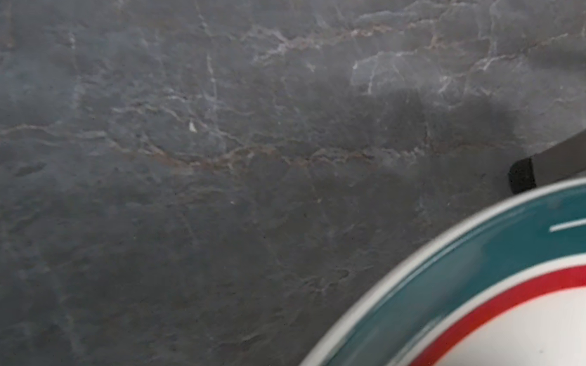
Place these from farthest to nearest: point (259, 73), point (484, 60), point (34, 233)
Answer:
point (484, 60)
point (259, 73)
point (34, 233)

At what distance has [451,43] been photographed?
17.6cm

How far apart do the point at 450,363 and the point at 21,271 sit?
10.2cm

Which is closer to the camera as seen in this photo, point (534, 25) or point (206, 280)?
point (206, 280)

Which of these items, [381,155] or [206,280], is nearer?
[206,280]

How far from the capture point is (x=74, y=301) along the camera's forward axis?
0.129 m

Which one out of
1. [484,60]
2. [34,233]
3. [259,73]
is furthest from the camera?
[484,60]

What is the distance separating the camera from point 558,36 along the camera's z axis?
0.192 m

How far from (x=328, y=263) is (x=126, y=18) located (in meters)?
0.082

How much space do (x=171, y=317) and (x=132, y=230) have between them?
0.91 inches

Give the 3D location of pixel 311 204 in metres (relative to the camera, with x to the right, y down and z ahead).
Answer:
(0.007, 0.007, 0.149)

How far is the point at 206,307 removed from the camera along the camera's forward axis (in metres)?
0.135

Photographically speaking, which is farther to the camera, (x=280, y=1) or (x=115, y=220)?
(x=280, y=1)

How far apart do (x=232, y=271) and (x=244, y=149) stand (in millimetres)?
33

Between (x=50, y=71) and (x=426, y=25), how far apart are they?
0.115m

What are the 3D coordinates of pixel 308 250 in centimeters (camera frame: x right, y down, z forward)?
(0.5, 1.9, 14.5)

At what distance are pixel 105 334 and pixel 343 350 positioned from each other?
0.247ft

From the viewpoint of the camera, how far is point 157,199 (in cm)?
13.9

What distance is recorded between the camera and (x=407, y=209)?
15.6cm

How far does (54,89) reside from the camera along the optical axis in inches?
5.51

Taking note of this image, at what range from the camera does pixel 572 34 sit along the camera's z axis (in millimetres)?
195

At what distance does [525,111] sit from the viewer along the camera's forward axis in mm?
178

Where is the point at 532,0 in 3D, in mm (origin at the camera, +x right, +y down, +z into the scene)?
(103, -74, 192)
